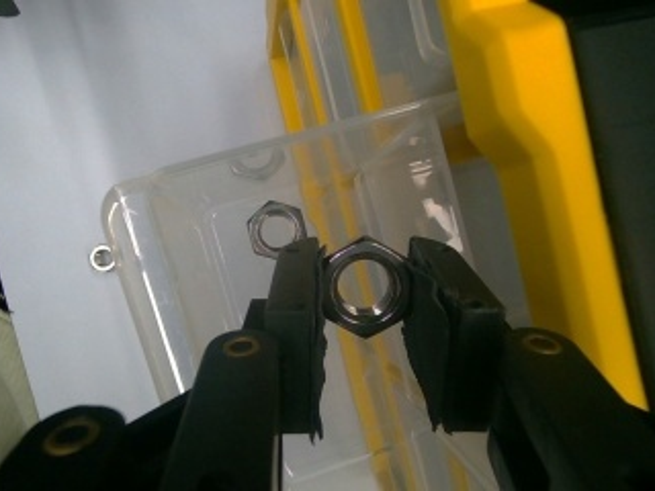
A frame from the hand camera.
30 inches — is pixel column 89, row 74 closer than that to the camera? Yes
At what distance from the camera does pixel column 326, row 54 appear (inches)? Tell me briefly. In camera coordinates, pixel column 326, row 54 has a depth of 8 inches.
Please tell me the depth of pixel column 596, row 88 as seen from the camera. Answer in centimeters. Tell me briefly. Pixel column 596, row 88 is at a depth of 9 centimeters.
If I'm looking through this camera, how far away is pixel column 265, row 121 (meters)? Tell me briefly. The distance between the lens and pixel column 265, row 121 is 0.39 meters.
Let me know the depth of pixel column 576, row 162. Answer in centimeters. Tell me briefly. The range from the camera to pixel column 576, row 162 is 9 centimeters.
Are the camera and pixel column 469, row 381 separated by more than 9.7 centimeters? No
